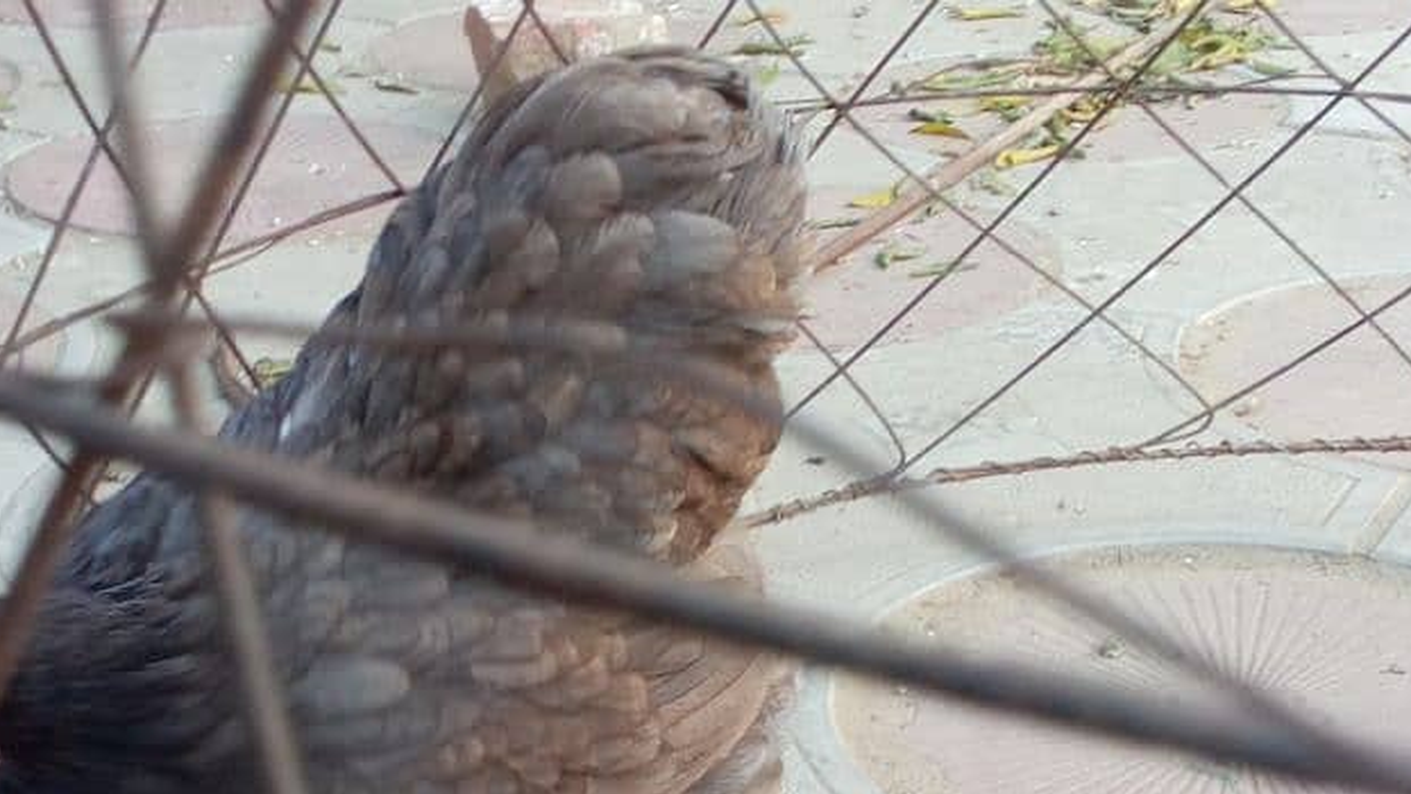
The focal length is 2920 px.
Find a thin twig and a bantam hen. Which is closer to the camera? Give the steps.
Thin twig: at (976, 159), depth ≈ 94.7 cm
Bantam hen: at (389, 677), depth ≈ 64.1 cm
Compare the depths: 64.1 < 94.7
Closer: bantam hen
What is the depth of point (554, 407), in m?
0.675
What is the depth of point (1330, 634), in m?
0.850
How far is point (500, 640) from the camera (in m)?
0.652
